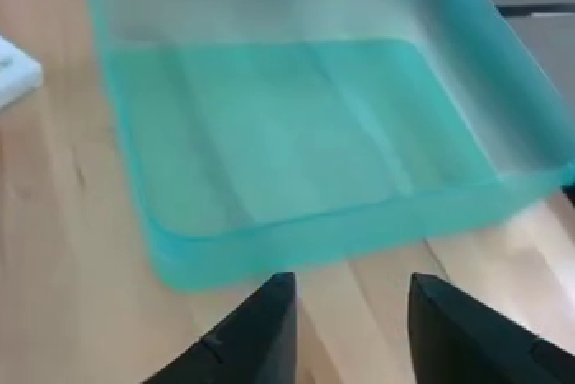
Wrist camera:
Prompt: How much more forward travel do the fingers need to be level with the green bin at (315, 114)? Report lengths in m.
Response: 0.255 m ahead.

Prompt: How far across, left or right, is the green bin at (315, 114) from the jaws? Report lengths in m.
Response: For the green bin at (315, 114): 0.009 m left.

